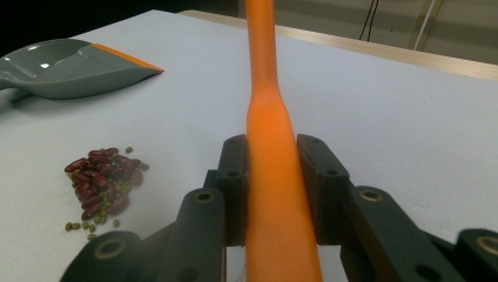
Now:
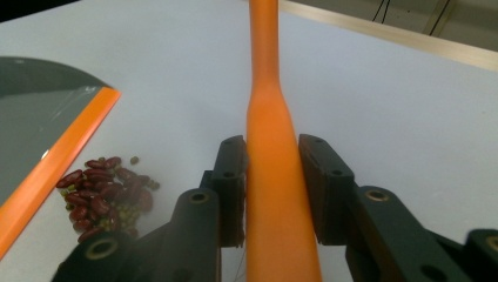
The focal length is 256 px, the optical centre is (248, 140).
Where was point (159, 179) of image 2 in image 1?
[149, 162]
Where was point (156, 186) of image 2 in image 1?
[146, 167]
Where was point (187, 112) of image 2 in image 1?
[175, 111]
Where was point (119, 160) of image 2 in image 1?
[116, 150]
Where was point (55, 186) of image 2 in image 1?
[63, 170]
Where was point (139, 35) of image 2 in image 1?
[136, 54]
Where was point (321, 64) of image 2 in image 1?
[293, 70]
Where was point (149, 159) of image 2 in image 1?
[143, 148]
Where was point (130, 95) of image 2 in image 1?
[128, 101]
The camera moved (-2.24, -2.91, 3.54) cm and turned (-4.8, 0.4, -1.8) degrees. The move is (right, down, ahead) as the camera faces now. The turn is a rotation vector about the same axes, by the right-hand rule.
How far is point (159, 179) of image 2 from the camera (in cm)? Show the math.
Same point in image 1: (149, 162)
Lens distortion: small
Without the rotation = (149, 162) rotated by (4.8, -0.4, 1.8) degrees = (147, 137)
Shift in y = 137 - 179 = -42 px
Pixels from centre = 137 - 140 = -3 px
Depth = (focal length * move down - pixels from centre * move ahead) / shift = (256 * (-2.91) - (-3) * 3.54) / (-42) = (-744.96 - (-10.62)) / (-42) = -734.34 / (-42) = 17.5 cm
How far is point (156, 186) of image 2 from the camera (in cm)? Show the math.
Same point in image 1: (146, 167)
Lens distortion: small
Without the rotation = (146, 167) rotated by (4.8, -0.4, 1.8) degrees = (144, 142)
Shift in y = 142 - 186 = -44 px
Pixels from centre = 142 - 140 = 2 px
Depth = (focal length * move down - pixels from centre * move ahead) / shift = (256 * (-2.91) - 2 * 3.54) / (-44) = (-744.96 - 7.08) / (-44) = -752.04 / (-44) = 17.1 cm
